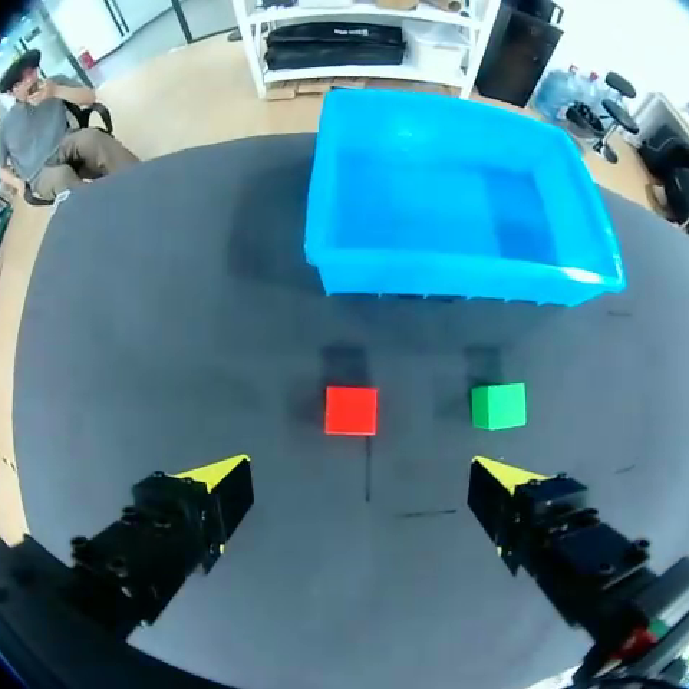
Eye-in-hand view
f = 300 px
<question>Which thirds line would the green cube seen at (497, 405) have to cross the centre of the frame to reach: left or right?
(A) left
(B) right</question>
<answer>(A) left</answer>
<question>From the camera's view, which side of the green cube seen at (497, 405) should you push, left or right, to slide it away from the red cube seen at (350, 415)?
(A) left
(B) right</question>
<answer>(A) left</answer>
